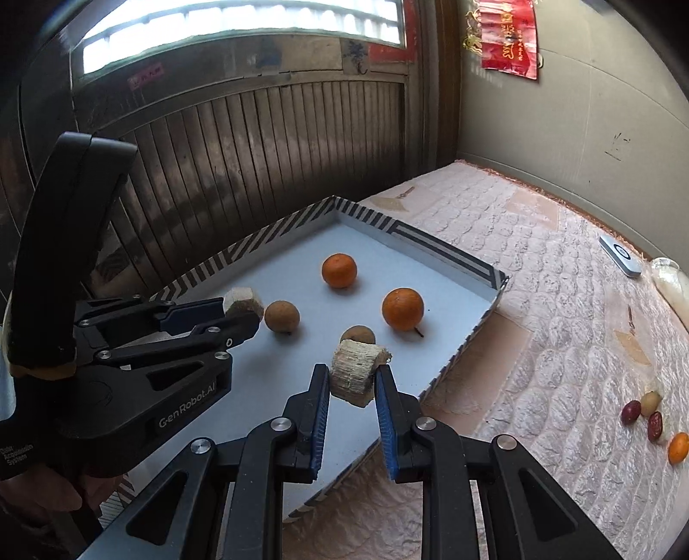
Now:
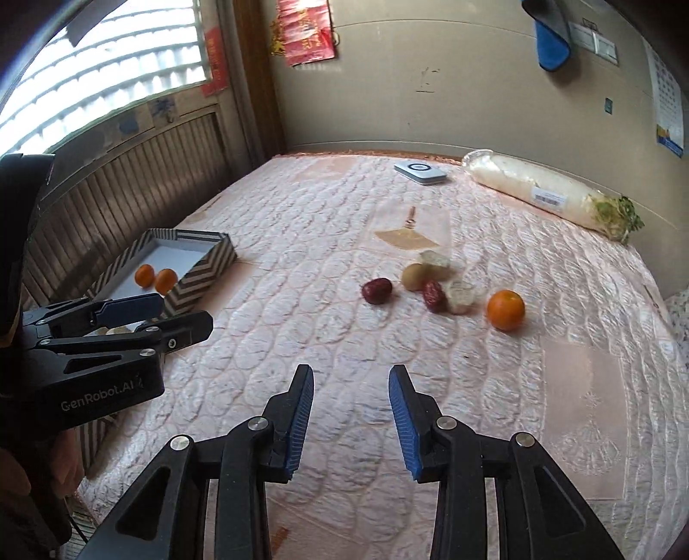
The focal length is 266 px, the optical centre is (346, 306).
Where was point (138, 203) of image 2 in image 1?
[299, 152]
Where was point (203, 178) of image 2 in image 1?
[376, 153]
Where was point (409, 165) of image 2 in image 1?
[614, 244]
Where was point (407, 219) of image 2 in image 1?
[629, 322]
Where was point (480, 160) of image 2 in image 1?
[669, 272]
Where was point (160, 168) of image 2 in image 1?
[336, 121]
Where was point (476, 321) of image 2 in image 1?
[663, 451]
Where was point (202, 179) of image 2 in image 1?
[374, 154]
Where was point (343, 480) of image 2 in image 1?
out of view
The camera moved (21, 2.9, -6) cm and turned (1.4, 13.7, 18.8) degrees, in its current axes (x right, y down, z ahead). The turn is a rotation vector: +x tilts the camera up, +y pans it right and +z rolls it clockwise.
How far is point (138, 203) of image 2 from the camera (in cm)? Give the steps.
Same point in image 1: (299, 152)
Lens distortion: too large to triangulate
Depth by eye: about 41.1 cm
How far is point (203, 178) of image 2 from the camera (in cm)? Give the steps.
Same point in image 1: (376, 153)
Lens distortion: too large to triangulate
Depth by eye: about 56.7 cm
